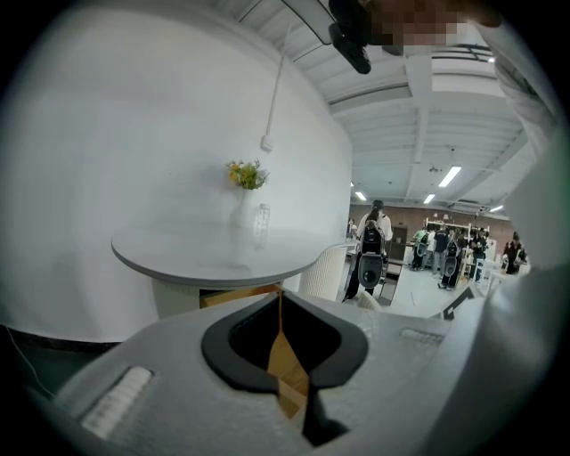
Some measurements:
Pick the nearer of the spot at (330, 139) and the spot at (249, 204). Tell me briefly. Should be the spot at (249, 204).
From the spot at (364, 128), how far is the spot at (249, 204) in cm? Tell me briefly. About 268 centimetres, straight-line.
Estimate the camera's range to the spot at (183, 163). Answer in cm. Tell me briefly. Looks like 53 centimetres.
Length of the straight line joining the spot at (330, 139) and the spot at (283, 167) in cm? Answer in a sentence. I get 118 centimetres.
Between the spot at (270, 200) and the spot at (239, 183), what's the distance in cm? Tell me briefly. Approximately 33 centimetres.
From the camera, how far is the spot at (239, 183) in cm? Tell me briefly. Roughly 67 centimetres from the viewpoint.
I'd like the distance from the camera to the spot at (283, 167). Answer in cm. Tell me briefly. Somewhere near 103 centimetres.
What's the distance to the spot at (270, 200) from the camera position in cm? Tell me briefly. Around 97 centimetres.
